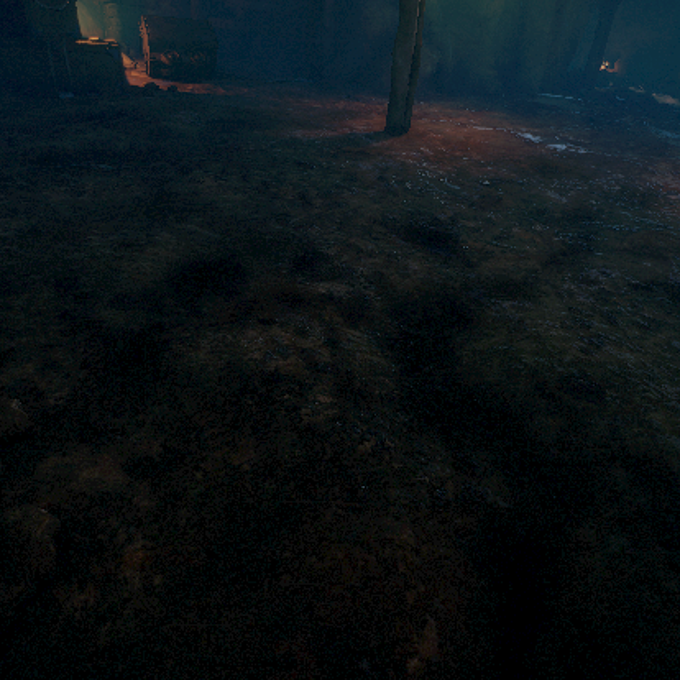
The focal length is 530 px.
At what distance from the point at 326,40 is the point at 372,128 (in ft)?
18.2

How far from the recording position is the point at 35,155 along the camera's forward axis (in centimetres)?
657

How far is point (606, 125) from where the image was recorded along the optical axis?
483 inches

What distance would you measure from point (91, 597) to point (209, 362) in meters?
1.39

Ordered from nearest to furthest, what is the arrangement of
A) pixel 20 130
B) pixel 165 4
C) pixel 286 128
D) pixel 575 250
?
pixel 575 250
pixel 20 130
pixel 286 128
pixel 165 4

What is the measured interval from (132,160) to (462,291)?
4.85 metres

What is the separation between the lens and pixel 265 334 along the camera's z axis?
350 centimetres

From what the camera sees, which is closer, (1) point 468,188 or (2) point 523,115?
(1) point 468,188

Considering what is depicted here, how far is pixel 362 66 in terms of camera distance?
14.2m

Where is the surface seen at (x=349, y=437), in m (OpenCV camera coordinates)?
(0.06, 0.50, 2.81)

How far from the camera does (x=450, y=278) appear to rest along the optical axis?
184 inches

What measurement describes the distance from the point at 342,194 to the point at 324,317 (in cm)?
294

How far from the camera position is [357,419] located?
2.93m

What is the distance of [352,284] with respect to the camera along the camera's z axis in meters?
4.37

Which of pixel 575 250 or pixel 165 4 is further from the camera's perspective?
pixel 165 4

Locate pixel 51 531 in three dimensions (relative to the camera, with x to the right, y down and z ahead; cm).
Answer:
(-108, 71, 219)

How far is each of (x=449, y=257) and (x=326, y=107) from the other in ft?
24.1

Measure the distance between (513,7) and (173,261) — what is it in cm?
1699

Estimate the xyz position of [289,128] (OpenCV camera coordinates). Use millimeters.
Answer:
(-858, -3777, 9158)

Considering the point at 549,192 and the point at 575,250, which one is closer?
the point at 575,250

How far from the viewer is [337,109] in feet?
36.0

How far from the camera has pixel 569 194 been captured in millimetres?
7108

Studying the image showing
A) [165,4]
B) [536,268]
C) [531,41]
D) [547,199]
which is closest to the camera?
[536,268]
